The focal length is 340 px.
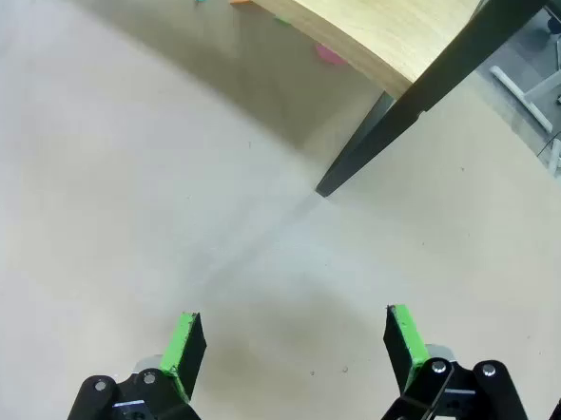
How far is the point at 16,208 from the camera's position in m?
0.233

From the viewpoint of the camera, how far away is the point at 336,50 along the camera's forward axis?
0.400 feet

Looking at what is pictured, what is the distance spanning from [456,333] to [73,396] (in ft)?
1.093

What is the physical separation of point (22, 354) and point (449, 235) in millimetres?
388

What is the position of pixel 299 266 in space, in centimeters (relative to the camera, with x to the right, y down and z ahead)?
(1.4, 4.3, 25.6)

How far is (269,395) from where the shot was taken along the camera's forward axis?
0.236 m

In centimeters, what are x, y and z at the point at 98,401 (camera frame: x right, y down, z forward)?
(-5.2, 5.4, 7.7)

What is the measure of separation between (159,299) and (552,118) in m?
1.914

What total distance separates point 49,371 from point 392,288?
0.963 ft

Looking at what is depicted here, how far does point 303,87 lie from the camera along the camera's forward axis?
284 mm

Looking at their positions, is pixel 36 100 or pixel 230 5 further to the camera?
pixel 230 5

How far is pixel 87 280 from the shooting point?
0.764ft

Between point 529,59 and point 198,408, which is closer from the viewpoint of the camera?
point 198,408

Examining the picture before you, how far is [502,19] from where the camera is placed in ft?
0.209

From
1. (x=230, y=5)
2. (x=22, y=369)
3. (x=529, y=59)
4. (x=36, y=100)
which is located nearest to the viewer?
(x=22, y=369)

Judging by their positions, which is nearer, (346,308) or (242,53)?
(346,308)

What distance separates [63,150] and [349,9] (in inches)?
9.84

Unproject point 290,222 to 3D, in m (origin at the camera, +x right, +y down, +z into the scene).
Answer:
(0.008, 0.010, 0.261)

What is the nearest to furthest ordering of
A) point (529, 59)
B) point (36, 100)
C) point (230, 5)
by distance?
point (36, 100) < point (230, 5) < point (529, 59)

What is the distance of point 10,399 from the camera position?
0.201 metres

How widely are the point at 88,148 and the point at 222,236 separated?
135mm

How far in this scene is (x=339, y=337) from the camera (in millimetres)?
251

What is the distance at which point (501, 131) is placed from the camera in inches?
12.12
